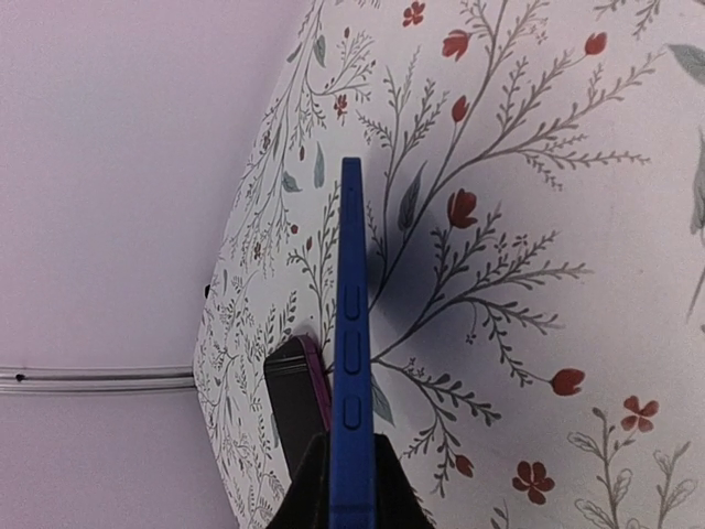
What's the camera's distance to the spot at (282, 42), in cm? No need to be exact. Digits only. 29
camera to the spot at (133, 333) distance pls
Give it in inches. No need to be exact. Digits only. 18
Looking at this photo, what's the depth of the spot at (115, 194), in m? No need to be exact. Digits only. 0.32
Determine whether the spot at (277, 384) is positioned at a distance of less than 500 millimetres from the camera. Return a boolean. True
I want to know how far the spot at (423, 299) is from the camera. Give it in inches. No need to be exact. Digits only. 6
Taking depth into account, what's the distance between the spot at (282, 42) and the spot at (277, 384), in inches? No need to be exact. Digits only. 11
